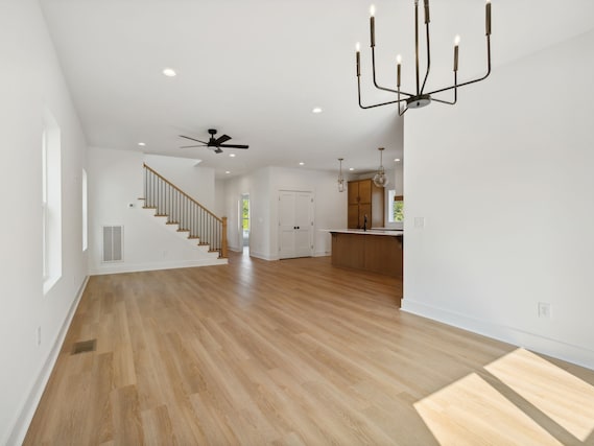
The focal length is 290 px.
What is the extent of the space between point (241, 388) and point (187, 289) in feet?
10.4

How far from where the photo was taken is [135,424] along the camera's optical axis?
5.48 ft

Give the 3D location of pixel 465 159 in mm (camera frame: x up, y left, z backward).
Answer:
(700, -1840, -3291)

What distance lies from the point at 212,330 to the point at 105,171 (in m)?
5.07

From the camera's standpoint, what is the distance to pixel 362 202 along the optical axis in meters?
9.50

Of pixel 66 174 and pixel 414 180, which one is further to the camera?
pixel 414 180

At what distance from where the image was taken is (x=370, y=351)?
2.70m

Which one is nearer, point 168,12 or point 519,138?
point 168,12

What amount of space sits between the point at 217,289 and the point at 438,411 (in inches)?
149

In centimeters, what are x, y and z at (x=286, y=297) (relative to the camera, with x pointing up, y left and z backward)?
(-115, 17, -451)

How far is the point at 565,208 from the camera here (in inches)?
105

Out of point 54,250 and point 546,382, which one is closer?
point 546,382

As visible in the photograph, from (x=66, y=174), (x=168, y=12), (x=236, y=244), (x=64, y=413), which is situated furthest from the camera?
(x=236, y=244)

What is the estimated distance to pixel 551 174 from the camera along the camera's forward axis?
8.97 ft

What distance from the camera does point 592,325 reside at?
8.34ft

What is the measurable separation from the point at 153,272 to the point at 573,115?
282 inches

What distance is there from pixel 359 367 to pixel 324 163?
6.47m

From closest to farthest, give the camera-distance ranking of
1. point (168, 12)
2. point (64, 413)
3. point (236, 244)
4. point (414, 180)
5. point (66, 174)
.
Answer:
1. point (64, 413)
2. point (168, 12)
3. point (66, 174)
4. point (414, 180)
5. point (236, 244)

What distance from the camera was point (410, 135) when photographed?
12.5 ft

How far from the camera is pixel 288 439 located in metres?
1.60

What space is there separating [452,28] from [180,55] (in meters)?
2.41

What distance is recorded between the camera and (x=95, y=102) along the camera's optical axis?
3.78 meters

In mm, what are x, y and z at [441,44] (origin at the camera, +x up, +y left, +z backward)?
(1591, -1277, -2656)
